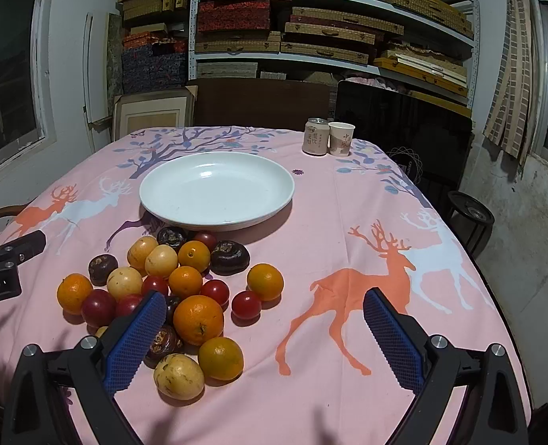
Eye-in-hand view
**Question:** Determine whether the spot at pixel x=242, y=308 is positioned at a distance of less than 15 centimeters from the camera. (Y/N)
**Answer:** N

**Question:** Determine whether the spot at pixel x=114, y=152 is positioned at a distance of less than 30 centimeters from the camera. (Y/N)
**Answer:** N

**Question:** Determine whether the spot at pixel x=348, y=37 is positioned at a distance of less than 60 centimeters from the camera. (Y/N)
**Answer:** N

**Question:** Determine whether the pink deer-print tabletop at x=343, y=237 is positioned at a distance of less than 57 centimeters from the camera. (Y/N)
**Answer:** Y

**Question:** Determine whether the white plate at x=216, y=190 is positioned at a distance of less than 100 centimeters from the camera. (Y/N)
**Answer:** Y

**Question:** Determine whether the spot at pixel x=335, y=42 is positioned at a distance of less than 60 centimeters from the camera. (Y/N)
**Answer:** N

